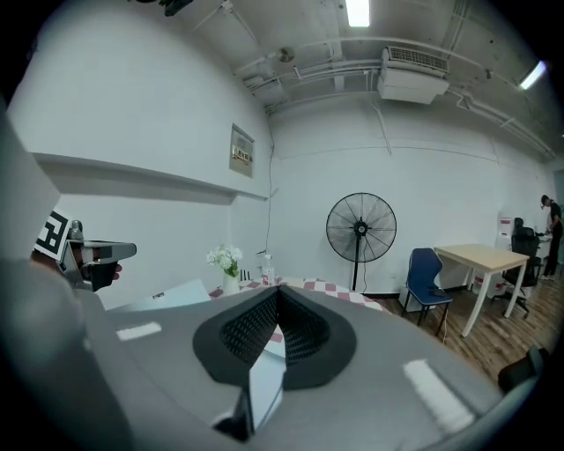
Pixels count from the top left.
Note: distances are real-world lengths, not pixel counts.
distance between the spot at pixel [342, 219] and the spot at pixel [243, 240] ... 116 cm
more distant: the spot at pixel [214, 129] or the spot at pixel [342, 219] ... the spot at pixel [342, 219]
nearer the camera, the spot at pixel [203, 132] or the spot at pixel [317, 109] ... the spot at pixel [203, 132]
the spot at pixel [367, 172] range from camera ... 150 cm
the spot at pixel [214, 129] to the spot at pixel [367, 172] straight line ... 182 cm
viewer distance to the spot at pixel [243, 240] ... 152 cm
measured depth of the spot at pixel [300, 246] ... 185 cm
the spot at pixel [203, 132] distance from the spot at pixel [317, 109] ... 176 cm
